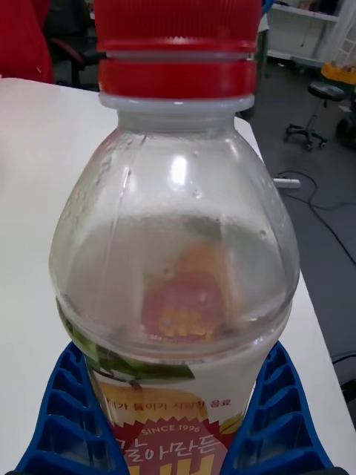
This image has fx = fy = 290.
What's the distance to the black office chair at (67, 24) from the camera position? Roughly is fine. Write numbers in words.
two hundred twenty centimetres

